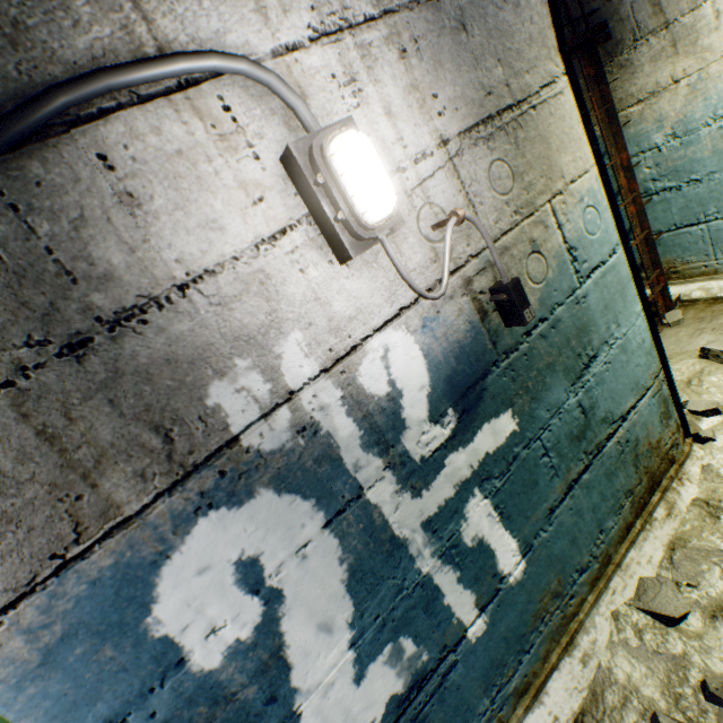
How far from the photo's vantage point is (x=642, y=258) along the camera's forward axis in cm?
272

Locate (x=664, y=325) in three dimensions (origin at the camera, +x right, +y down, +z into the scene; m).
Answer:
(2.41, -0.28, 2.88)

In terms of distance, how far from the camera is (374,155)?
30.0 inches

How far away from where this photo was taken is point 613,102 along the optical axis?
8.81 ft

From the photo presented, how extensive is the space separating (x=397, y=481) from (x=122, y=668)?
0.72 m

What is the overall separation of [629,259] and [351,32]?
1378 millimetres

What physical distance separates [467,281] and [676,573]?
151 cm

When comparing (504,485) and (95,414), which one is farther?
(504,485)

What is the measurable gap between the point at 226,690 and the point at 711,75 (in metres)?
3.84

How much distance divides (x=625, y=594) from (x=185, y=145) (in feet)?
7.05

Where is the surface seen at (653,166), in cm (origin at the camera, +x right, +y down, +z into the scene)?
(221, -147, 273)

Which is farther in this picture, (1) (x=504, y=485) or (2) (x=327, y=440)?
(1) (x=504, y=485)

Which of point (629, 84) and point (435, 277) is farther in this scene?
point (629, 84)

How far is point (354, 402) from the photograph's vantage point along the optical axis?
0.96 meters

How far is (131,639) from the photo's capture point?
2.45 ft

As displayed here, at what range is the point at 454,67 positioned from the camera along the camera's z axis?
3.49 feet

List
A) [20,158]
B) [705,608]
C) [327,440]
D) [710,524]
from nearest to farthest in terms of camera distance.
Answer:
[20,158]
[327,440]
[705,608]
[710,524]

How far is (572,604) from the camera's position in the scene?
1423mm

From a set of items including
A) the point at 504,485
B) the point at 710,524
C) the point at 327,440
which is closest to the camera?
the point at 327,440

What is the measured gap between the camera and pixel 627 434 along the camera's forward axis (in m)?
1.56

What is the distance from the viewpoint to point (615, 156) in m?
2.59

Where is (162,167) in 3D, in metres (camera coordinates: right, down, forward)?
(-0.41, -0.39, 0.73)

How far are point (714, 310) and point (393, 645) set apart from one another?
335 cm
